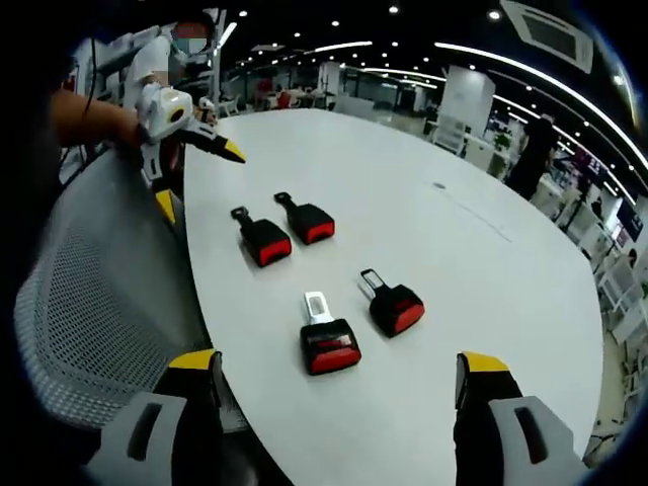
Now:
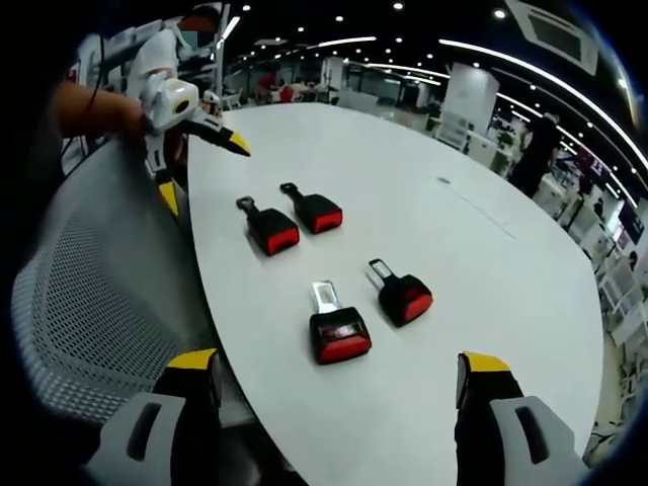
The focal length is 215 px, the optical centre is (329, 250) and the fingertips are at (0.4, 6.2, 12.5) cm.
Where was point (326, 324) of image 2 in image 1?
[316, 335]
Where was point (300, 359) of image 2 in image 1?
[291, 370]
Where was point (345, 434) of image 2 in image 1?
[337, 443]
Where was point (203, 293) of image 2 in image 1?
[197, 303]
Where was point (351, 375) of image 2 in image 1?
[343, 385]
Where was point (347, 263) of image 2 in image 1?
[339, 274]
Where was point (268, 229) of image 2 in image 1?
[261, 240]
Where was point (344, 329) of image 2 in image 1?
[334, 341]
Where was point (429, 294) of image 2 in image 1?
[421, 304]
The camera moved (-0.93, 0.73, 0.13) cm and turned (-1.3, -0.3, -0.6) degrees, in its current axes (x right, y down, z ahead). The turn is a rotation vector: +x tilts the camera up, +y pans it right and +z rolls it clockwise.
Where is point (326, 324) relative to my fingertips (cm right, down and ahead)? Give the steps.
Match in image 1: (316, 335)
Lens distortion: small
Corrected for the turn = (316, 335) rotated by (1.3, 0.3, 0.6) degrees = (316, 329)
Parallax in x = 316 - 326 = -10 px
Pixels from centre = 316 - 329 = -13 px
Depth = (focal length × move right - pixels from centre × move ahead) / parallax = (215 × (-0.93) - (-13) × 0.13) / (-10) = (-199.95 - (-1.69)) / (-10) = -198.26 / (-10) = 19.8 cm
Right of the camera ≈ -0.3 cm
Down from the camera ≈ 7.1 cm
From the fingertips = (right, down, depth) - fingertips = (-0.3, 7.1, 19.8) - (0.4, 6.2, 12.5) = (-0.7, 0.9, 7.3) cm
Would closing now pinch that exact spot? no
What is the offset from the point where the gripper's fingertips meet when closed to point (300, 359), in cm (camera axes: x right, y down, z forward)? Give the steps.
Match in image 1: (291, 370)
Lens distortion: too large to triangulate
Estimated depth ≈ 18.7 cm
Right of the camera ≈ -2.9 cm
Down from the camera ≈ 10.5 cm
From the fingertips = (right, down, depth) - fingertips = (-2.9, 10.5, 18.7) - (0.4, 6.2, 12.5) = (-3.3, 4.3, 6.2) cm
Would closing now pinch that exact spot? no
